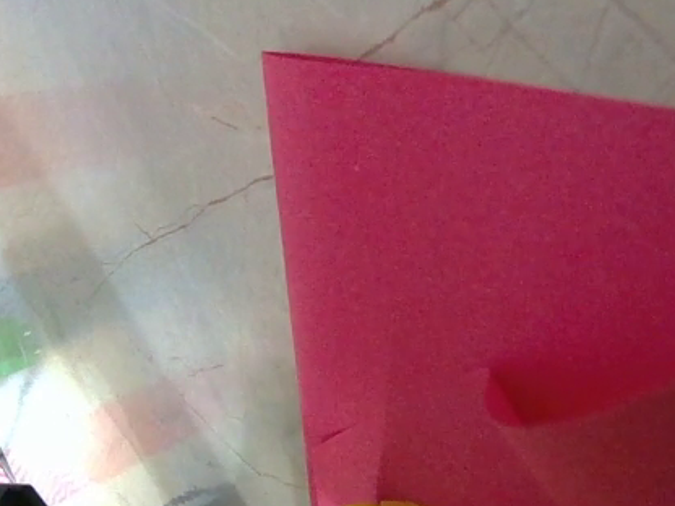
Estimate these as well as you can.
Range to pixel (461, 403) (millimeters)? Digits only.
71
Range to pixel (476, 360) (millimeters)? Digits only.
67
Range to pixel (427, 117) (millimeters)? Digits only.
62
